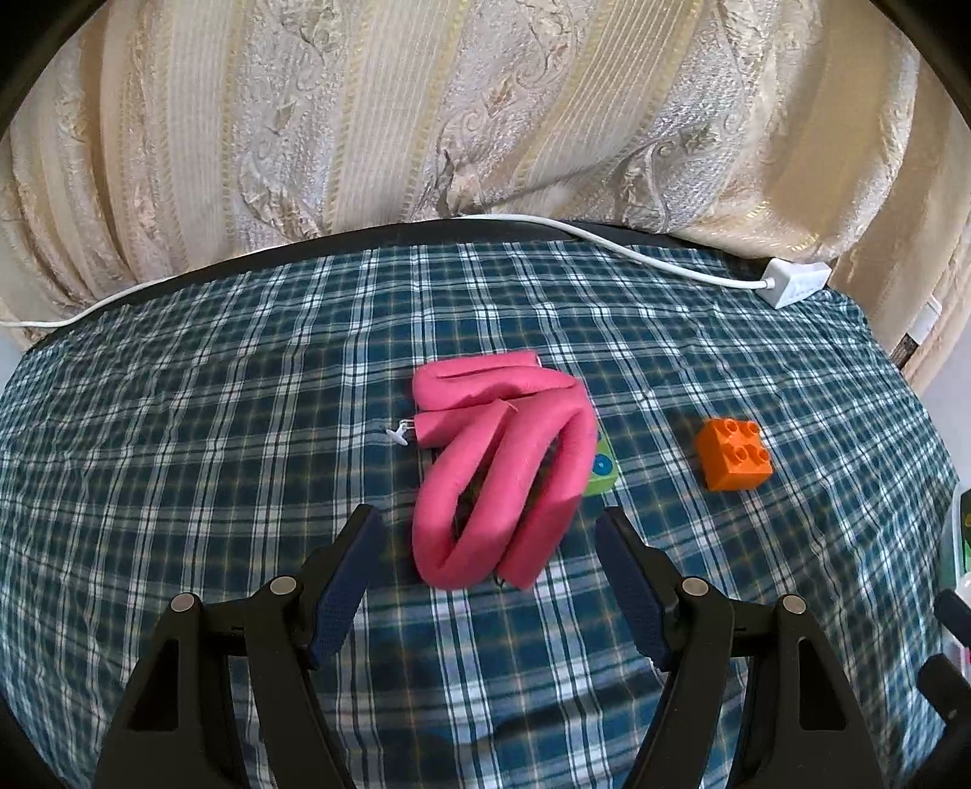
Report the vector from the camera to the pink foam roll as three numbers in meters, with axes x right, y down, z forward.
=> 0.006, 0.019, 0.121
